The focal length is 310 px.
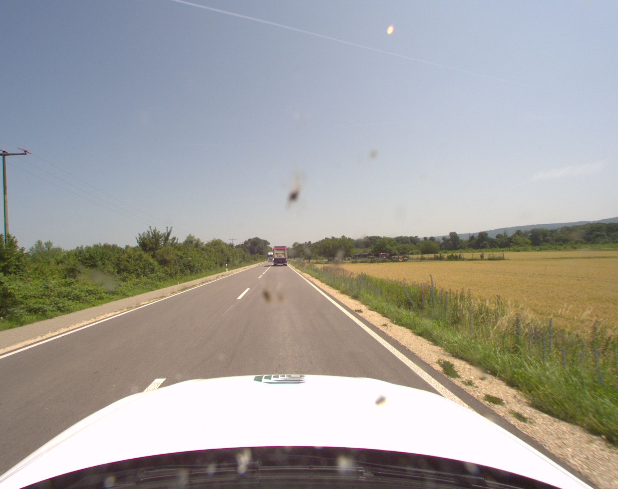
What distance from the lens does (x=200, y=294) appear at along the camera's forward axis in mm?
14046

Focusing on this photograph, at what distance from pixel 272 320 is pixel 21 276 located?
26.8 meters

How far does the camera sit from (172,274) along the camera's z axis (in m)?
26.0

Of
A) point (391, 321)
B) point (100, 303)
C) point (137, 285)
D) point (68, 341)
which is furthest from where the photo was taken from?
point (137, 285)

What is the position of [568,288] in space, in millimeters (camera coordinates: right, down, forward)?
(12428, 2138, 16653)

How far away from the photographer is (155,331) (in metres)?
6.48

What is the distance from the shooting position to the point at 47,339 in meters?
6.17

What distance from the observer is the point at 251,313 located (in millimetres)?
8459

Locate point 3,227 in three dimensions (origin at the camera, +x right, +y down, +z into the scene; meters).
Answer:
(-25.82, -1.46, 23.68)

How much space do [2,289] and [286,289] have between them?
10.7 metres

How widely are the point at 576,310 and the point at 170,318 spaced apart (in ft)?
41.6

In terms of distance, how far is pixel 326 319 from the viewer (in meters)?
7.77

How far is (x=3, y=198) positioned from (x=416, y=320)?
33.2 meters

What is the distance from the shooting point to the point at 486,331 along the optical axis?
6.28 metres

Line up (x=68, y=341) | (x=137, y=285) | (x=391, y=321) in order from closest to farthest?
(x=68, y=341), (x=391, y=321), (x=137, y=285)

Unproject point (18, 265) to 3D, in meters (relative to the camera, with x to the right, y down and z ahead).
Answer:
(-23.64, 1.65, 22.80)

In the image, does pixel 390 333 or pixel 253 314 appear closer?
pixel 390 333

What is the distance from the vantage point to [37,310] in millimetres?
9959

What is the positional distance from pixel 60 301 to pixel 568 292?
71.1 ft

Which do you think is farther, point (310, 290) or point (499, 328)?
point (310, 290)

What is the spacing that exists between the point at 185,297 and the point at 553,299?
591 inches

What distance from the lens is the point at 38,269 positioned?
78.0ft

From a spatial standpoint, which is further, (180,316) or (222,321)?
(180,316)
